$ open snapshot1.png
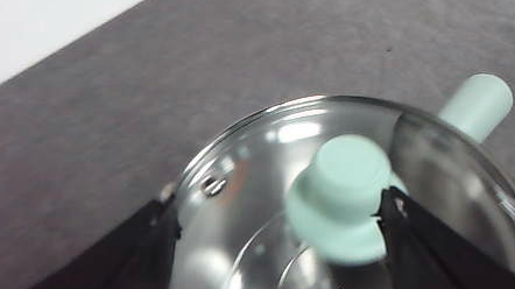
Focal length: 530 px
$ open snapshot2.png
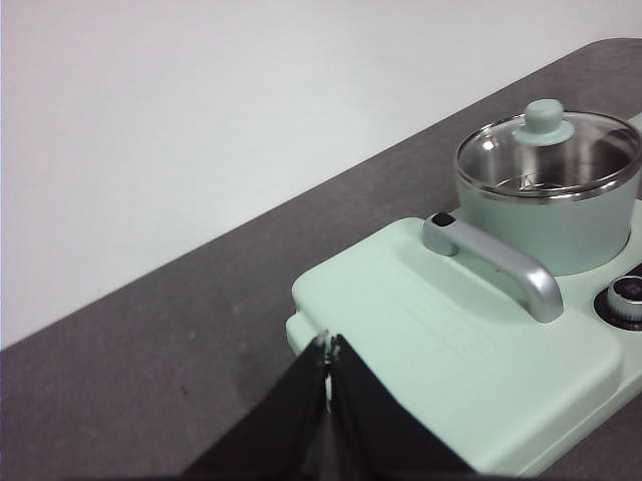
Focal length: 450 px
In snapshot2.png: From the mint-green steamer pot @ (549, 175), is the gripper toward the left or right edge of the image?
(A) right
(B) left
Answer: B
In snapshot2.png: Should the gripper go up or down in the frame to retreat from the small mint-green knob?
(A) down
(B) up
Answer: A
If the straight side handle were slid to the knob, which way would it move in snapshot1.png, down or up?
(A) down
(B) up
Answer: A
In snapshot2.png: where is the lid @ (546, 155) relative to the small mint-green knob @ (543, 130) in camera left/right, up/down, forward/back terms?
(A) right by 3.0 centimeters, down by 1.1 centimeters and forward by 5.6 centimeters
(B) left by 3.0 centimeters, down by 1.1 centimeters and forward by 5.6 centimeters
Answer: A
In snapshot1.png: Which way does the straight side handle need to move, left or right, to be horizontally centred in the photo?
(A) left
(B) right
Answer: A
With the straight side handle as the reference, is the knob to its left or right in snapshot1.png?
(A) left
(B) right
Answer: A
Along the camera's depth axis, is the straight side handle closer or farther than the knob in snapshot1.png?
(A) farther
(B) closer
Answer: A
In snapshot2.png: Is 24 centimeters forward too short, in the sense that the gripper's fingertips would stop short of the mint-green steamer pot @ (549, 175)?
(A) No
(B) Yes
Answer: B
